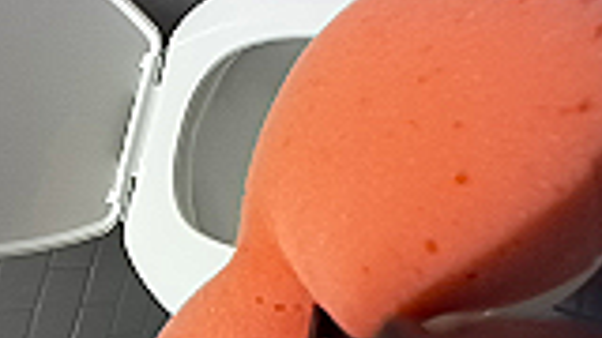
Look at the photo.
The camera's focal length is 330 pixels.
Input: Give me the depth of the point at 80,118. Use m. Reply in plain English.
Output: The point at 80,118 sits 0.407 m from the camera.
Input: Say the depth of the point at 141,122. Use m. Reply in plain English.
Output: The camera sees the point at 141,122 at a depth of 0.432 m.
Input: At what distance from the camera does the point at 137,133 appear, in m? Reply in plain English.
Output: Measured from the camera, the point at 137,133 is 0.430 m away.
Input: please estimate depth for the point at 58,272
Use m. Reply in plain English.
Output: Seen from the camera, the point at 58,272 lies at a depth of 0.648 m.
